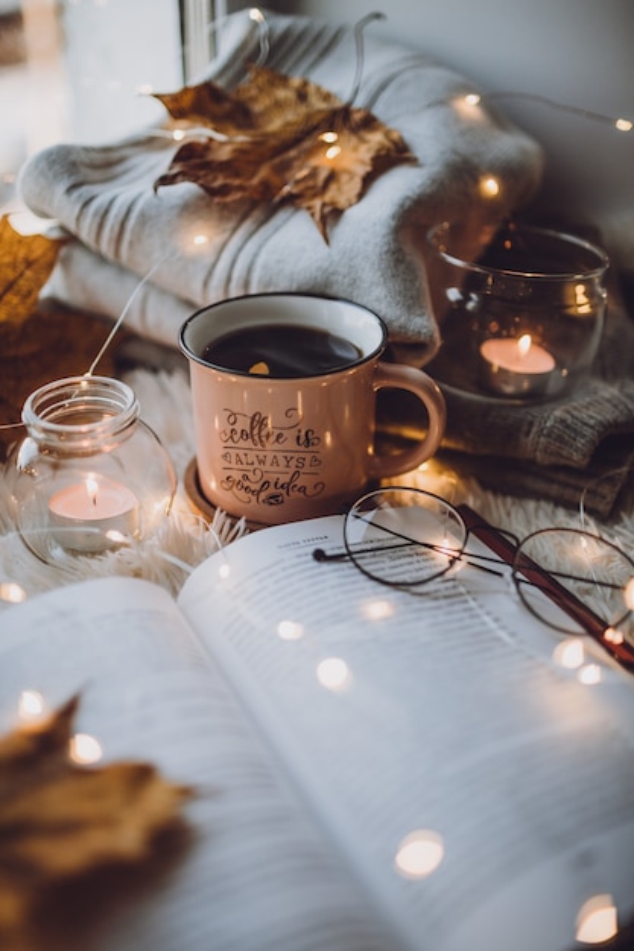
<question>Find the depth of the eyeglass lens at 403,537. Report lengths in centimetres. Answer in JSON.</question>
<answer>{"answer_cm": 50.8}</answer>
<question>Find the depth of the round glass candle holder at 87,470. Report lengths in centimetres. Answer in JSON.</question>
<answer>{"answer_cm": 54.4}</answer>
<question>Find the depth of pixel 225,813. Report lengths in centimetres. Answer in JSON.</question>
<answer>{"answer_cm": 40.4}</answer>
<question>Find the depth of the brown autumn leaf at 280,143. Report lengths in centimetres. Answer in JSON.</question>
<answer>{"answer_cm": 60.4}</answer>
<question>Find the depth of the pink ceramic mug at 295,403. Report lengths in centimetres. Answer in JSON.</question>
<answer>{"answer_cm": 49.3}</answer>
<question>Find the depth of the tealight candle at 93,514. Report lengths in centimetres. Answer in JSON.</question>
<answer>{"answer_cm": 52.2}</answer>
<question>How far away from the viewer does pixel 5,277 sit, in centimetres? Answer in JSON.</question>
<answer>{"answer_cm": 56.9}</answer>
